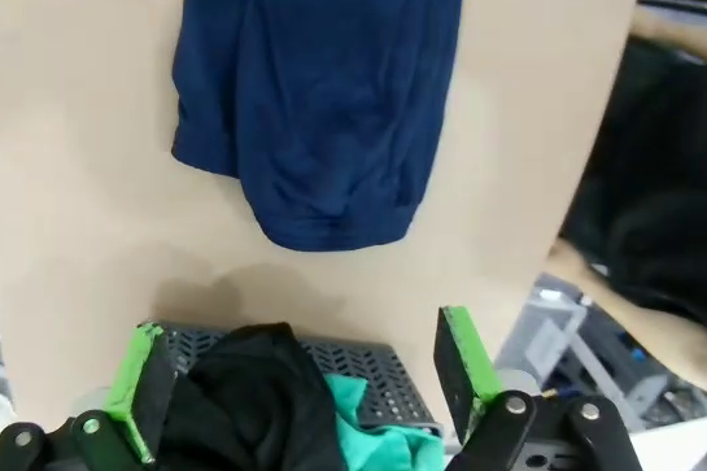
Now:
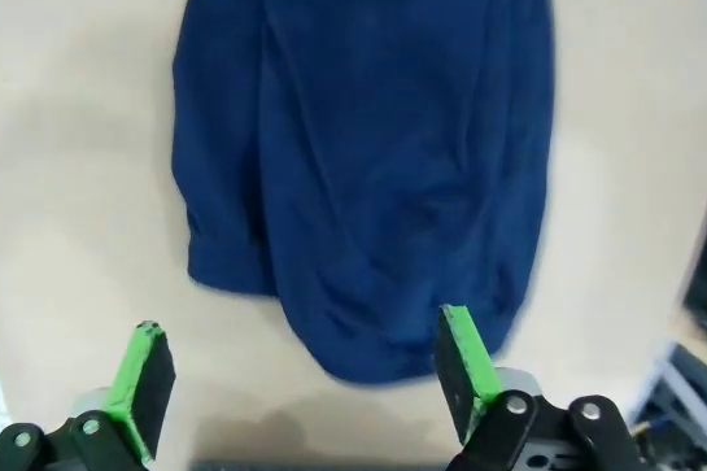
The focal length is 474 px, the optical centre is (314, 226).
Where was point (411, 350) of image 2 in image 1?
[333, 226]
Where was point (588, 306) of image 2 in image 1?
[475, 218]
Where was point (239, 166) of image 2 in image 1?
[222, 75]
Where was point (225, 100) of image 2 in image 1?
[218, 27]
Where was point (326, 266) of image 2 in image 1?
[276, 151]
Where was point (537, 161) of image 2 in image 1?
[436, 95]
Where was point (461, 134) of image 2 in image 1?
[381, 69]
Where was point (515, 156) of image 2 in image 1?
[420, 89]
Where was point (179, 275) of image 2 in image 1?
[163, 157]
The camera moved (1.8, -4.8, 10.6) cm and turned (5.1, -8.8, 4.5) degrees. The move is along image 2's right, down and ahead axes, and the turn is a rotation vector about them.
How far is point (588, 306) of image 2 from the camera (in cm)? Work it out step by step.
In image 1: (475, 218)
Lens distortion: too large to triangulate
Depth ≈ 33.1 cm
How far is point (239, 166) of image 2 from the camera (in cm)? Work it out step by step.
In image 1: (222, 75)
Lens distortion: too large to triangulate
Depth ≈ 25.6 cm
